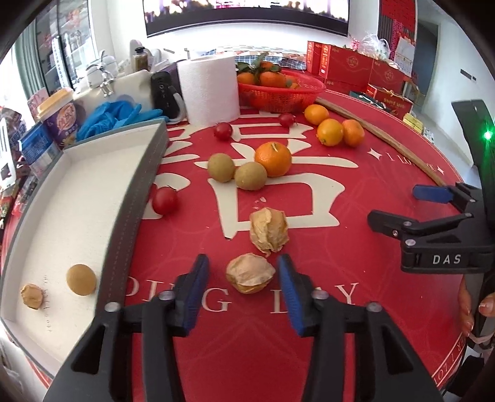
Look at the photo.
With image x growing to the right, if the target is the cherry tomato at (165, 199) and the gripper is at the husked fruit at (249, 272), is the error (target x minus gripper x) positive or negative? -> negative
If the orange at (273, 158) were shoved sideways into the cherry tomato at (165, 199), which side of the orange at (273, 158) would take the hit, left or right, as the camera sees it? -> left
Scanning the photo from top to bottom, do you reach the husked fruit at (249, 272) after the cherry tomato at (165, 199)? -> yes
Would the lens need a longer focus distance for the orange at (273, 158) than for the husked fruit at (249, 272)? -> yes
